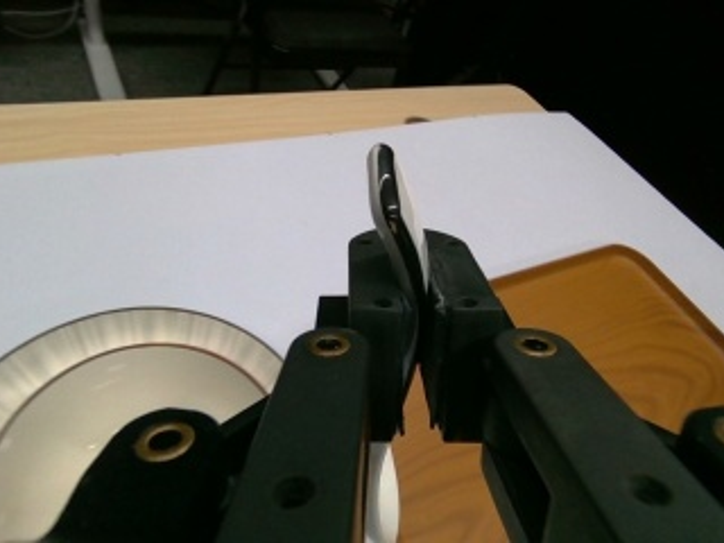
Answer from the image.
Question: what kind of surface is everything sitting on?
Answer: a table with a white covering

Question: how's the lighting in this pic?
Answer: it's fairly dim and uneven, with the background falling into deep shadow.

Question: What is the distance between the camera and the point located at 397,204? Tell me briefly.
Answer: Maybe 9.0 cm.

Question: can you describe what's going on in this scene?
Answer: a black gripper is holding a thin, shiny object upright over a white-covered table. there's a pale plate with a decorated rim on the left and a brown wood-look tray on the right. the background is dark, with what looks like a chair behind the table.

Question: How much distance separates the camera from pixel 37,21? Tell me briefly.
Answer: Looks like 158.5 cm.

